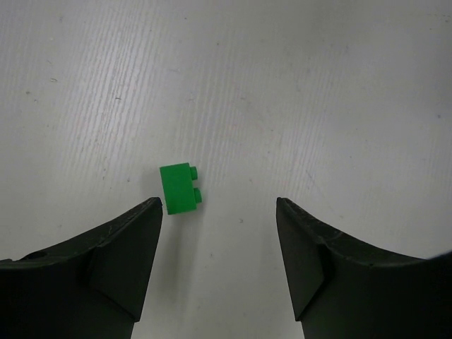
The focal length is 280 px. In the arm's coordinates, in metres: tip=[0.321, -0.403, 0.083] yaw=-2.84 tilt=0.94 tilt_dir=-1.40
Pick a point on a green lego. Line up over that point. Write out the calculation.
Green lego: pixel (182, 198)
Spot straight below the gripper: (206, 197)
Gap right in the image: about -0.018 m
Gap up in the image: about 0.002 m
Image right, in the arm's axes = (cos(yaw), sin(yaw)) = (cos(-2.84), sin(-2.84)) = (-0.955, -0.297)
Image up, in the arm's axes = (-sin(yaw), cos(yaw)) = (0.297, -0.955)
Move = gap right * image right + gap up * image up = -0.018 * (-0.955, -0.297) + 0.002 * (0.297, -0.955) = (0.018, 0.003) m
New position = tip + move = (0.321, -0.403) + (0.018, 0.003) = (0.339, -0.400) m
Length of the move = sqrt(0.018^2 + 0.003^2) = 0.018 m
Lined up to begin with (within 0.02 m)? 0.018 < 0.02, so yes
